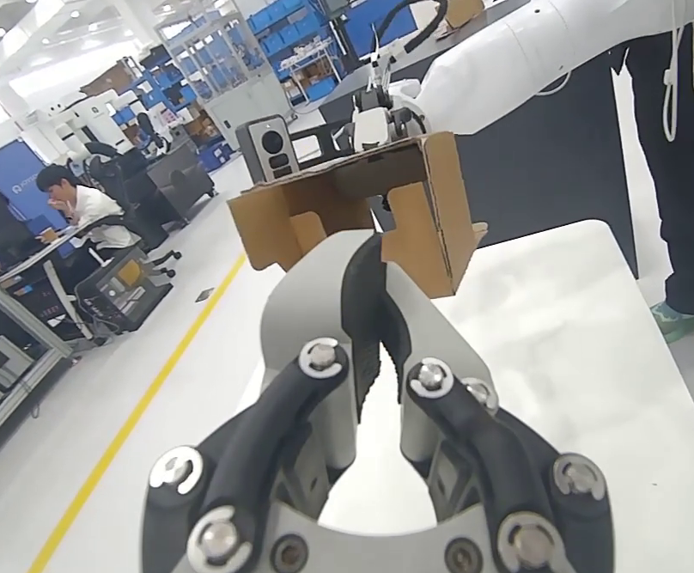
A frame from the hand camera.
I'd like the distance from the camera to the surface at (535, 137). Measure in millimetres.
The surface at (535, 137) sits about 1028mm away.
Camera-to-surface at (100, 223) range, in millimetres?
Looks like 2999mm.
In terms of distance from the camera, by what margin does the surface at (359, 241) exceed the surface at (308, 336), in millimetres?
I'd say 20mm.
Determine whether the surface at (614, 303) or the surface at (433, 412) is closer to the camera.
Looks like the surface at (433, 412).
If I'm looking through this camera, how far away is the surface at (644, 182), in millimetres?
The surface at (644, 182) sits about 1559mm away.
